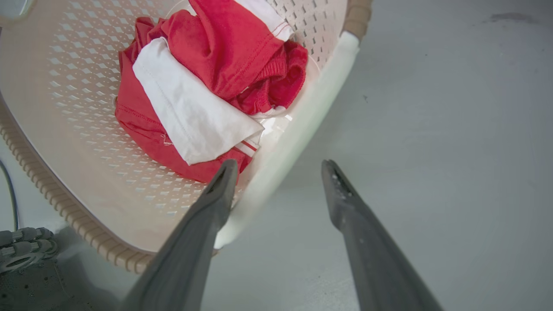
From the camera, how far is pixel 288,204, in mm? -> Around 267 mm.
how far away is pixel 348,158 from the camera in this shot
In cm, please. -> Around 25.1 cm.
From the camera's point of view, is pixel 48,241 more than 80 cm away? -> No.
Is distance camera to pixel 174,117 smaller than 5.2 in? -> No.
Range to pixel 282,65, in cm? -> Around 23.4 cm.
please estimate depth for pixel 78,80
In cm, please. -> Around 26.1 cm.
